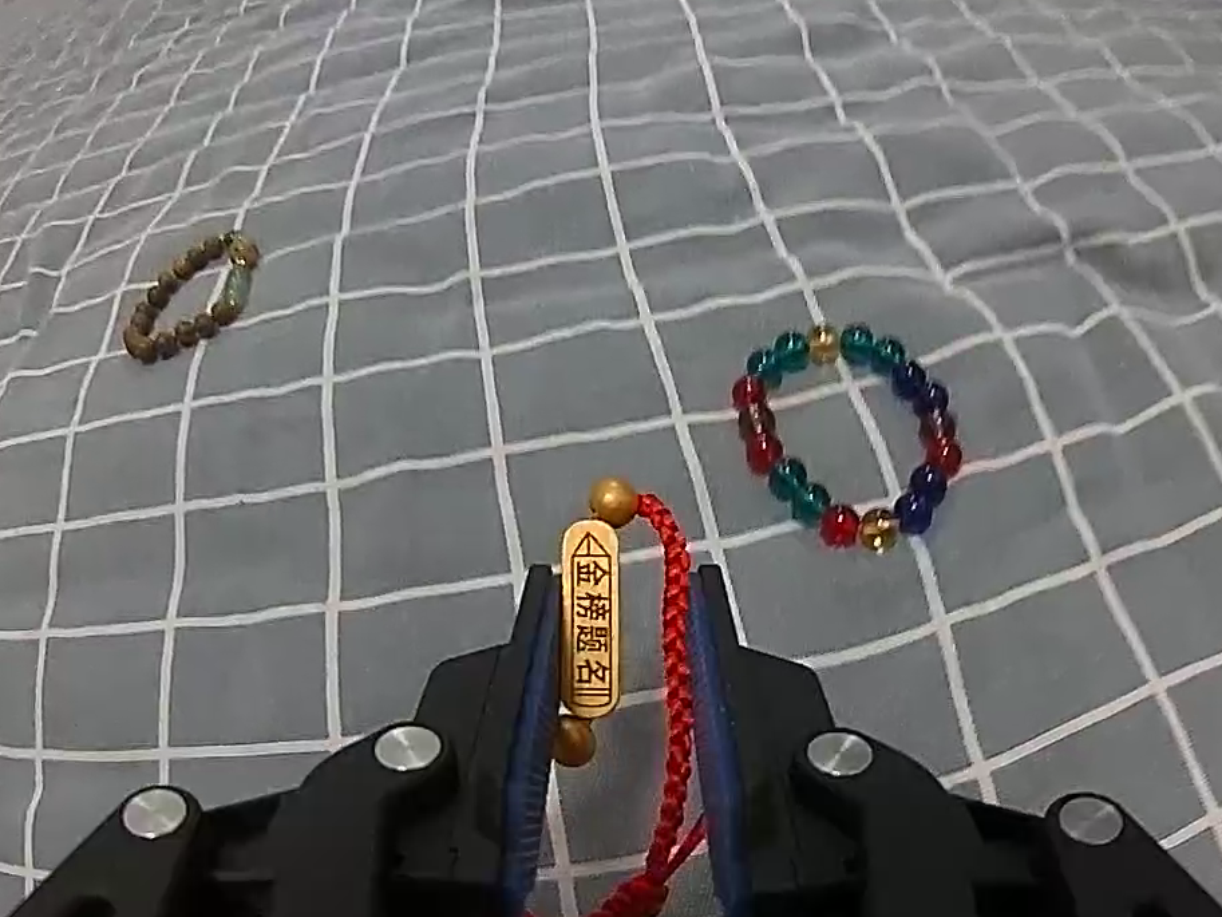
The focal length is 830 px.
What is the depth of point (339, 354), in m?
0.246
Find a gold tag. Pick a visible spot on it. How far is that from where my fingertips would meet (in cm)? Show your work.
Where the fingertips would meet: pixel (641, 619), depth ≈ 12.9 cm
Gold tag: pixel (592, 544), depth ≈ 11.9 cm
Forward = object depth - fingertip depth = 11.9 - 12.9 = -1.0 cm
Right of the fingertips ≈ -0.7 cm
Down from the fingertips ≈ -1.4 cm
Total distance = √(forward² + right² + down²) = √((-1.0)² + (-0.7)² + (-1.4)²) = 1.9 cm
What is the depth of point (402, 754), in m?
0.073
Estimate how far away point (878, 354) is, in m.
0.224
